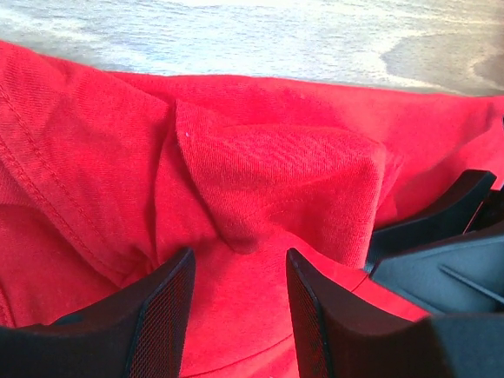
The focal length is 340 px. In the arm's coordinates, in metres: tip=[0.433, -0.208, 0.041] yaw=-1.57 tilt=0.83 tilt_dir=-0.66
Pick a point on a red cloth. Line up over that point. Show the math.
Red cloth: pixel (104, 171)
Where the gripper would land: (229, 250)
Offset right in the picture ~ -0.049 m
Offset up in the picture ~ 0.039 m
Picture right, in the arm's axes = (cos(yaw), sin(yaw)) = (cos(-1.57), sin(-1.57)) = (0.001, -1.000)
Picture up, in the arm's axes = (-sin(yaw), cos(yaw)) = (1.000, 0.001)
Move = offset right * picture right + offset up * picture up = -0.049 * (0.001, -1.000) + 0.039 * (1.000, 0.001) = (0.039, 0.049) m
Target = tip + move = (0.433, -0.208) + (0.039, 0.049) = (0.472, -0.159) m
Length of the move = sqrt(0.039**2 + 0.049**2) = 0.063 m
Lined up to begin with (within 0.02 m)? 0.063 >= 0.02, so no
